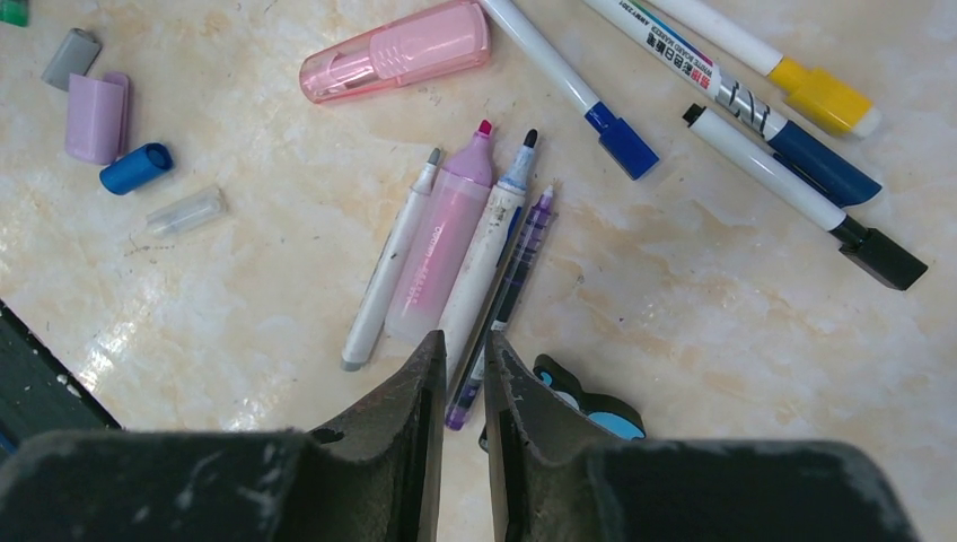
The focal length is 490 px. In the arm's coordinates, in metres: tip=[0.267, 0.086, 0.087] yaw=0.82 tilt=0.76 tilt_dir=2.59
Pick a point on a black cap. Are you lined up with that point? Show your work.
Black cap: pixel (884, 260)
Spot straight below the gripper: (495, 302)
Offset right in the picture ~ 0.147 m
Offset up in the picture ~ 0.023 m
Picture right, in the arm's axes = (cos(yaw), sin(yaw)) = (cos(0.82), sin(0.82)) = (0.682, 0.731)
Picture up, in the arm's axes = (-sin(yaw), cos(yaw)) = (-0.731, 0.682)
Move = offset right * picture right + offset up * picture up = 0.147 * (0.682, 0.731) + 0.023 * (-0.731, 0.682) = (0.083, 0.123) m
New position = tip + move = (0.267, 0.086) + (0.083, 0.123) = (0.350, 0.209) m
Length of the move = sqrt(0.083**2 + 0.123**2) = 0.148 m
Lined up (within 0.02 m)? 0.148 >= 0.02, so no
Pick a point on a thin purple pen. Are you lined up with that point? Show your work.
Thin purple pen: pixel (515, 281)
Spot straight below the gripper: (495, 302)
Offset right in the picture ~ 0.007 m
Offset up in the picture ~ 0.010 m
Picture right, in the arm's axes = (cos(yaw), sin(yaw)) = (cos(0.82), sin(0.82)) = (0.682, 0.731)
Picture up, in the arm's axes = (-sin(yaw), cos(yaw)) = (-0.731, 0.682)
Move = offset right * picture right + offset up * picture up = 0.007 * (0.682, 0.731) + 0.010 * (-0.731, 0.682) = (-0.003, 0.012) m
New position = tip + move = (0.267, 0.086) + (-0.003, 0.012) = (0.264, 0.098) m
Length of the move = sqrt((-0.003)**2 + 0.012**2) = 0.012 m
Lined up (within 0.02 m)? 0.012 < 0.02, so yes
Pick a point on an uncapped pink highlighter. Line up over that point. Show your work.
Uncapped pink highlighter: pixel (435, 254)
Spot straight below the gripper: (495, 302)
Offset right in the picture ~ -0.026 m
Offset up in the picture ~ 0.021 m
Picture right, in the arm's axes = (cos(yaw), sin(yaw)) = (cos(0.82), sin(0.82)) = (0.682, 0.731)
Picture up, in the arm's axes = (-sin(yaw), cos(yaw)) = (-0.731, 0.682)
Move = offset right * picture right + offset up * picture up = -0.026 * (0.682, 0.731) + 0.021 * (-0.731, 0.682) = (-0.033, -0.005) m
New position = tip + move = (0.267, 0.086) + (-0.033, -0.005) = (0.234, 0.081) m
Length of the move = sqrt((-0.033)**2 + (-0.005)**2) = 0.033 m
Lined up to begin with (within 0.02 m)? 0.033 >= 0.02, so no
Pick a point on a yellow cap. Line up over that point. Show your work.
Yellow cap: pixel (825, 98)
Spot straight below the gripper: (495, 302)
Offset right in the picture ~ 0.120 m
Offset up in the picture ~ 0.082 m
Picture right, in the arm's axes = (cos(yaw), sin(yaw)) = (cos(0.82), sin(0.82)) = (0.682, 0.731)
Picture up, in the arm's axes = (-sin(yaw), cos(yaw)) = (-0.731, 0.682)
Move = offset right * picture right + offset up * picture up = 0.120 * (0.682, 0.731) + 0.082 * (-0.731, 0.682) = (0.022, 0.144) m
New position = tip + move = (0.267, 0.086) + (0.022, 0.144) = (0.289, 0.230) m
Length of the move = sqrt(0.022**2 + 0.144**2) = 0.146 m
Lined up to begin with (within 0.02 m)? 0.146 >= 0.02, so no
